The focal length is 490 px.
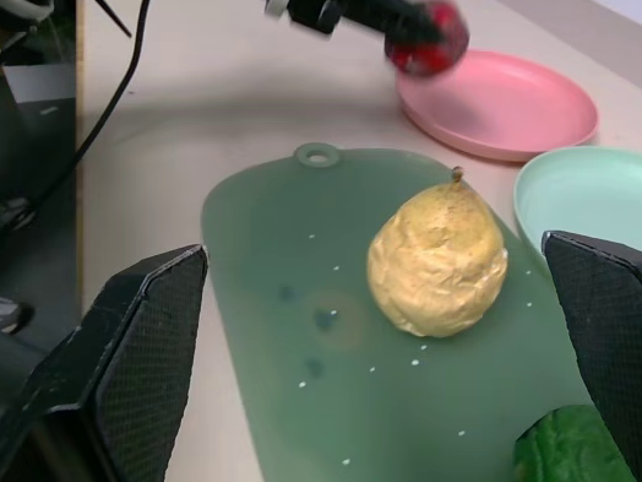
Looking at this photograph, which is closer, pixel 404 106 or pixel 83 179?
pixel 83 179

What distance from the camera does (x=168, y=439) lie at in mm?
77

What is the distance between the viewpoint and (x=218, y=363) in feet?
0.853

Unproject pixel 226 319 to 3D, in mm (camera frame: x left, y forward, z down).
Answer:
(54, 280, 45)

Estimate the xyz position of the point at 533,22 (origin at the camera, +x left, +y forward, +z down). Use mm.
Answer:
(-305, 674, -313)

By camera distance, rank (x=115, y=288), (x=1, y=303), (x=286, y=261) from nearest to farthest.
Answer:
(x=115, y=288) → (x=286, y=261) → (x=1, y=303)

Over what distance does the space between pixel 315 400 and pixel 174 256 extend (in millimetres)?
180

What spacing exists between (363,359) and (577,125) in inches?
12.80

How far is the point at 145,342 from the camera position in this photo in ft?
0.225

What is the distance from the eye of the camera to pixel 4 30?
0.296 m

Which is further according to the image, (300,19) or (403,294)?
(300,19)

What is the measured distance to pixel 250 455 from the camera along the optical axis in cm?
22.7

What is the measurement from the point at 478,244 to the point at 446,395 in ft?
0.263

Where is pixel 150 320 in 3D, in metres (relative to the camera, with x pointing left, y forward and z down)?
(0.025, 0.071, 0.011)

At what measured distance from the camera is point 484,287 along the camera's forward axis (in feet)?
0.795

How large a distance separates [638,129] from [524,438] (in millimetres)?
393

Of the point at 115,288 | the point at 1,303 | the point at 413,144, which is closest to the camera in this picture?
the point at 115,288

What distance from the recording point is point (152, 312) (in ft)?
0.236

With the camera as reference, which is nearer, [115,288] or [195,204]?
[115,288]

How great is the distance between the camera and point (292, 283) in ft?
0.980

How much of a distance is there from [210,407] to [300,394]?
45 mm

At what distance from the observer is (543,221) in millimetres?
349

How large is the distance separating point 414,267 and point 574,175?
0.767 ft
